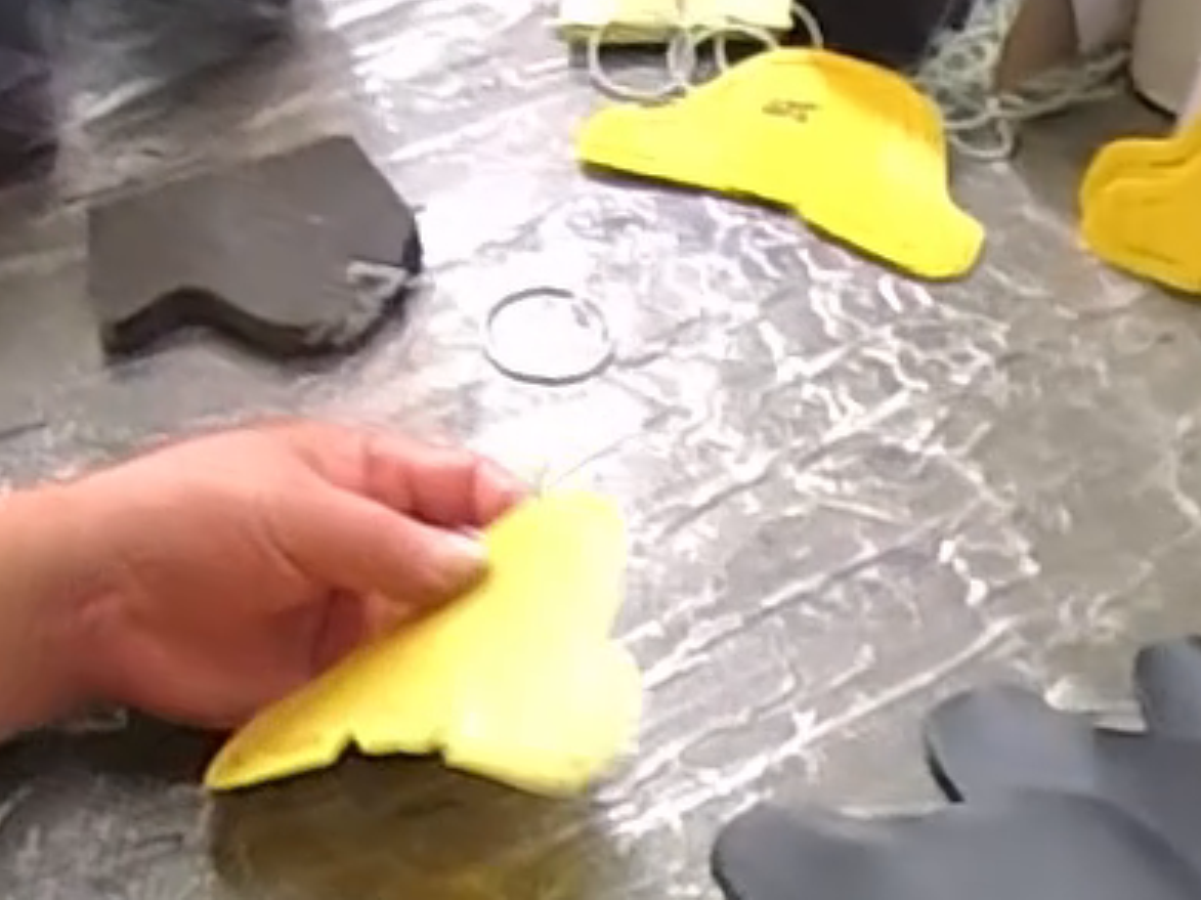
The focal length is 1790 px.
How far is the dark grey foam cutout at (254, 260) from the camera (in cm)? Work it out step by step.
Edge pixels: (93, 312), (415, 222)
Physical size ≈ 11.6 cm
Size in pixels = √((415 − 93)² + (312 − 222)²) = 334 px
Depth = focal length × physical size / size in pixels = 1790 × 11.6 / 334 = 62.2 cm
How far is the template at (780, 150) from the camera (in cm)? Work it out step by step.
Edge pixels: (589, 116), (982, 251)
Physical size ≈ 15.9 cm
Size in pixels = √((982 − 589)² + (251 − 116)²) = 416 px
Depth = focal length × physical size / size in pixels = 1790 × 15.9 / 416 = 68.4 cm
